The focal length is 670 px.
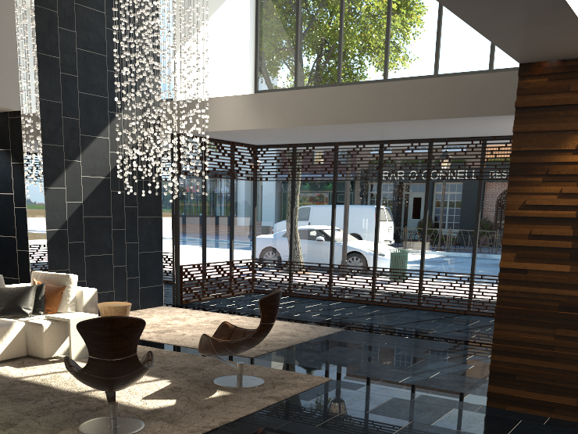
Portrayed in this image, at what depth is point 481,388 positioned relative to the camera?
21.0 feet

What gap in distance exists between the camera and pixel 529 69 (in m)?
5.68

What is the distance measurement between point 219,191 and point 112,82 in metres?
2.93

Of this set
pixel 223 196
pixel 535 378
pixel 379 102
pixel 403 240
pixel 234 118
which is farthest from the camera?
pixel 223 196

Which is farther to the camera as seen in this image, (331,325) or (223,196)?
(223,196)

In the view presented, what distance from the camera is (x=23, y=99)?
29.5 feet

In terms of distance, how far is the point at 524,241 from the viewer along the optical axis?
5652 millimetres

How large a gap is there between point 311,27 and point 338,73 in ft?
3.24

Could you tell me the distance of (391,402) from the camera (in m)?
5.81

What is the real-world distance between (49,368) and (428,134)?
681 centimetres

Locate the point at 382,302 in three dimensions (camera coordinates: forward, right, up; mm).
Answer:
(11911, 1650, -1494)

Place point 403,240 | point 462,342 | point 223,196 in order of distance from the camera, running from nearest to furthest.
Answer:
point 462,342 < point 403,240 < point 223,196

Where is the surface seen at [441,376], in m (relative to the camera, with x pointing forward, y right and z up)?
(6.82, 1.58, -1.62)

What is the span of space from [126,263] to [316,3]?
224 inches

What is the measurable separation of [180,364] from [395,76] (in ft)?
22.6

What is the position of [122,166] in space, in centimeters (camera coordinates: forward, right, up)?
(1046, -251, 73)

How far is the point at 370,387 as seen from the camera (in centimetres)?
630

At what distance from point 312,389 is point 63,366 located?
8.65ft

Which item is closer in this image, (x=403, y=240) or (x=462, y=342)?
(x=462, y=342)

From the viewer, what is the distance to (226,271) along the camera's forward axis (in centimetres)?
1254

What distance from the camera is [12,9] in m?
8.91

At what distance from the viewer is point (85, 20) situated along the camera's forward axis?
32.5 feet

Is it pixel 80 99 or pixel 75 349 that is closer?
pixel 75 349
